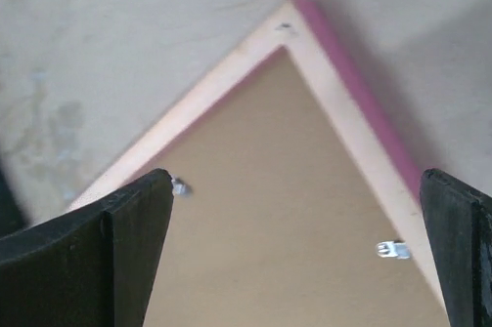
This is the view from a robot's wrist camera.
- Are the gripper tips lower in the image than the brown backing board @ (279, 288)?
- no
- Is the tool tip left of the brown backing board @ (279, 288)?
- no
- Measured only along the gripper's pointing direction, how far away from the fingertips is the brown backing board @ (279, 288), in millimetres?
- 6 millimetres
